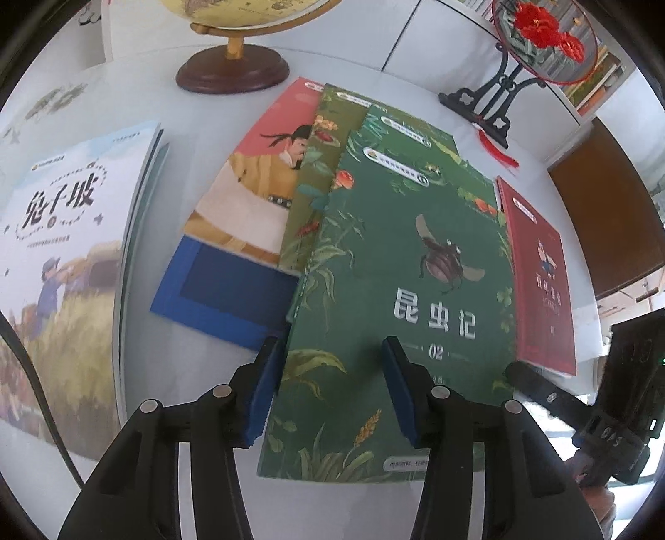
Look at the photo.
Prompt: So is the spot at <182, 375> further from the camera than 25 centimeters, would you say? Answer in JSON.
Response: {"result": false}

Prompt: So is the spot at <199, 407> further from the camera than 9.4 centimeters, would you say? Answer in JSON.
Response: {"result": false}

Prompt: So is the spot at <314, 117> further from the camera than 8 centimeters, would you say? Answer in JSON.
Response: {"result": true}

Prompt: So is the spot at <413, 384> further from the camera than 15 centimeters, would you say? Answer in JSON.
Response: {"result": false}

